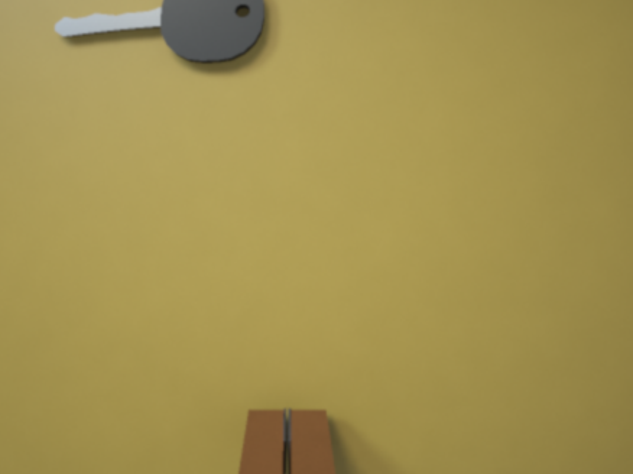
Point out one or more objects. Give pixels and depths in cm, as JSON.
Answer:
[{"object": "key", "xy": [192, 16], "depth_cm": 11.0}]

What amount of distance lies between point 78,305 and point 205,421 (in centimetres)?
5.2

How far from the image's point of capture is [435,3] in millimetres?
116

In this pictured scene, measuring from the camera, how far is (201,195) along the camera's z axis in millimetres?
120

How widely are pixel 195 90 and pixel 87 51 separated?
0.04 metres

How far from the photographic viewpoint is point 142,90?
0.12m

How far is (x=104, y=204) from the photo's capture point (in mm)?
119

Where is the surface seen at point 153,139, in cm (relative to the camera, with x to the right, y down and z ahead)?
(-4.3, -2.7, 11.7)

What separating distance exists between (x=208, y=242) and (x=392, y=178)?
52 millimetres

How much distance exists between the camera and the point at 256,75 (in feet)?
0.38

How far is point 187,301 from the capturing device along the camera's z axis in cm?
12.3

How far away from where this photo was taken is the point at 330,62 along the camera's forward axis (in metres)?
0.12

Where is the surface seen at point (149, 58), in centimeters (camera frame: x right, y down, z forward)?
(-4.5, -4.9, 11.4)

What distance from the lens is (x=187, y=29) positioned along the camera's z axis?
0.362 feet

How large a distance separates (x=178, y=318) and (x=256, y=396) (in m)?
0.03
